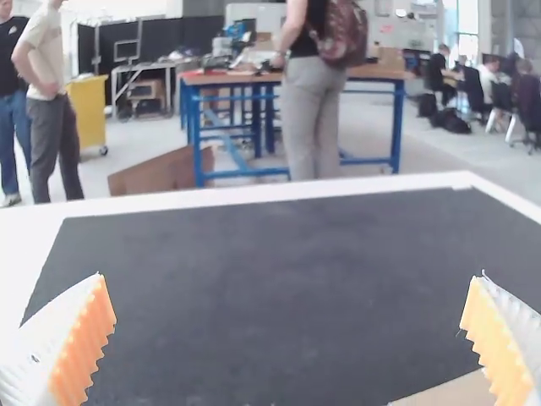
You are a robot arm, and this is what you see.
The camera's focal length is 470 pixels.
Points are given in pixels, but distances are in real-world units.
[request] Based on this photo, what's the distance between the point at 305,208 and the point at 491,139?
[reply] about 4.83m
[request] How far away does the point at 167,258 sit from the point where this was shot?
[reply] about 0.74m
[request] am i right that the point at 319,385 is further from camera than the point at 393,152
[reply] no
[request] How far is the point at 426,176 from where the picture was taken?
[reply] about 1.22m
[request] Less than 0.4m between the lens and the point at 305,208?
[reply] no
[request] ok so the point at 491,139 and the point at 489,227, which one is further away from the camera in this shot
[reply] the point at 491,139
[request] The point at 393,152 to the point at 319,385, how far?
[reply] about 2.72m
